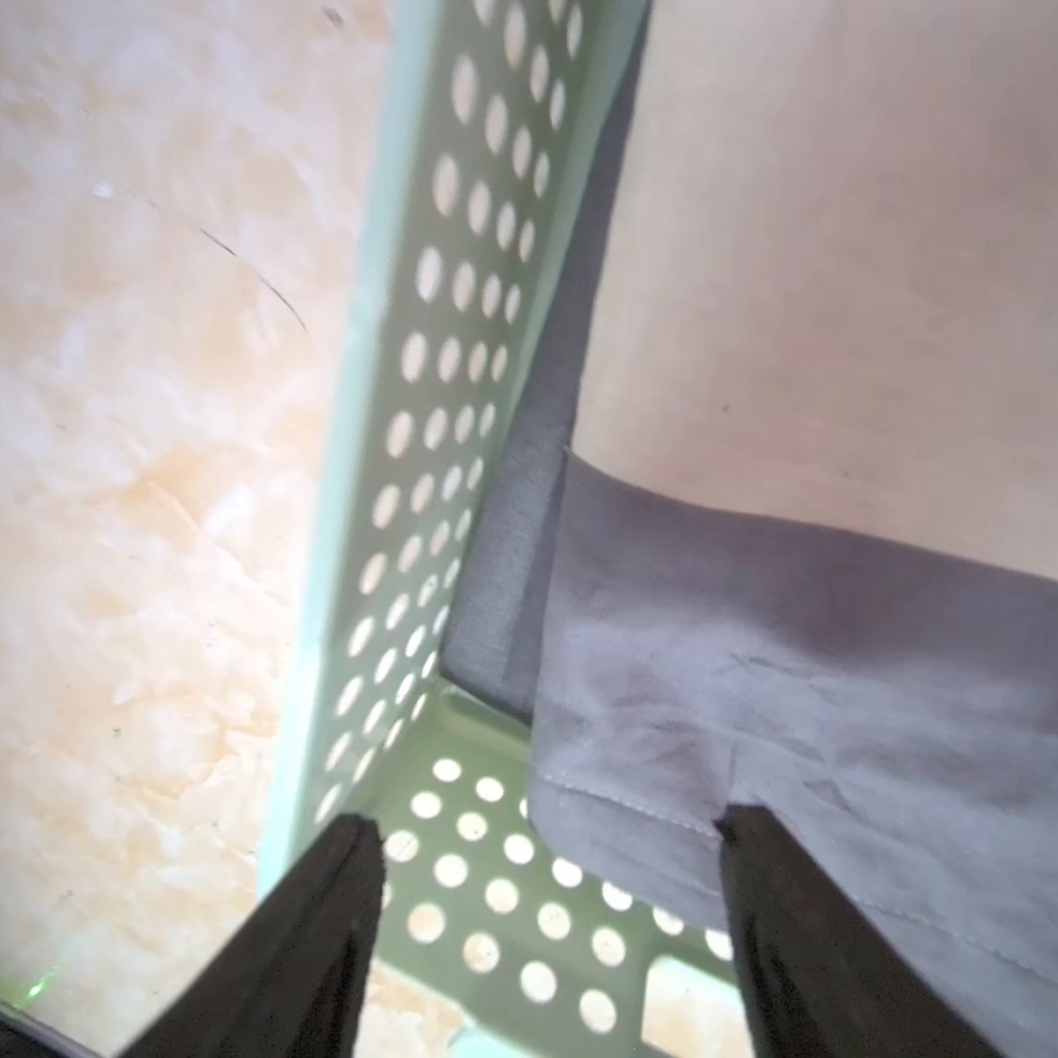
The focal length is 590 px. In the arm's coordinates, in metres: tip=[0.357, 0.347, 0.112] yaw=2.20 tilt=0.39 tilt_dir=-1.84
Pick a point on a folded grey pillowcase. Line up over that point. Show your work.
Folded grey pillowcase: at (976, 733)
Spot straight below the gripper: (586, 730)
Offset right in the image ≈ 0.076 m
Offset up in the image ≈ 0.010 m
Image right, in the arm's axes = (cos(yaw), sin(yaw)) = (cos(2.20), sin(2.20)) = (-0.589, 0.808)
Image up, in the arm's axes = (-sin(yaw), cos(yaw)) = (-0.808, -0.589)
Move = offset right × image right + offset up × image up = 0.076 × (-0.589, 0.808) + 0.010 × (-0.808, -0.589) = (-0.053, 0.056) m
Target = tip + move = (0.357, 0.347) + (-0.053, 0.056) = (0.304, 0.403) m
Length of the move = √((-0.053)² + 0.056²) = 0.077 m
Lined up already (within 0.02 m)? 0.077 ≥ 0.02, so no
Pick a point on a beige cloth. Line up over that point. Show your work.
Beige cloth: at (976, 275)
Spot straight below the gripper: (586, 730)
Offset right in the image ≈ 0.066 m
Offset up in the image ≈ 0.088 m
Image right, in the arm's axes = (cos(yaw), sin(yaw)) = (cos(2.20), sin(2.20)) = (-0.589, 0.808)
Image up, in the arm's axes = (-sin(yaw), cos(yaw)) = (-0.808, -0.589)
Move = offset right × image right + offset up × image up = 0.066 × (-0.589, 0.808) + 0.088 × (-0.808, -0.589) = (-0.110, 0.001) m
Target = tip + move = (0.357, 0.347) + (-0.110, 0.001) = (0.247, 0.348) m
Length of the move = √((-0.110)² + 0.001²) = 0.110 m
Lined up already (within 0.02 m)? 0.110 ≥ 0.02, so no
